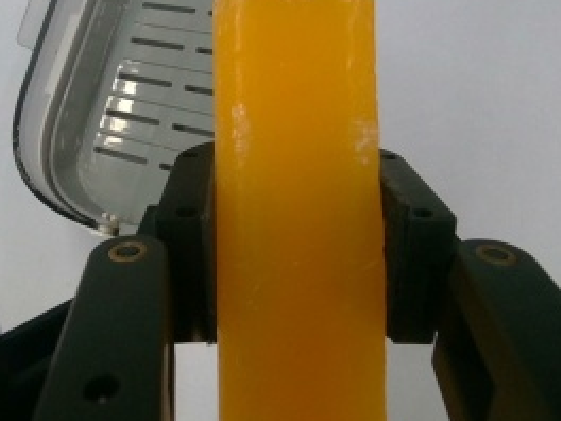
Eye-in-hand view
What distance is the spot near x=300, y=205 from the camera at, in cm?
Measured from the camera, the spot near x=300, y=205 is 8.8 centimeters away.
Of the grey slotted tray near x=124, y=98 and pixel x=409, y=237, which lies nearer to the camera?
Of the grey slotted tray near x=124, y=98 and pixel x=409, y=237, the shallower in depth is pixel x=409, y=237.
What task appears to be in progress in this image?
A gripper appears to be holding an object in order to move it.
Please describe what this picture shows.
A dark two-fingered gripper holds a long yellow-orange object above a pale surface, with a clear-sided container with a grey slotted base partly visible at the upper left.
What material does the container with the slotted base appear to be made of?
It appears to be made of plastic.
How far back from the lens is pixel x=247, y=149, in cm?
From the lens, pixel x=247, y=149 is about 8.9 centimeters away.
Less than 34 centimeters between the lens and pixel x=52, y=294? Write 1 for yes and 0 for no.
1
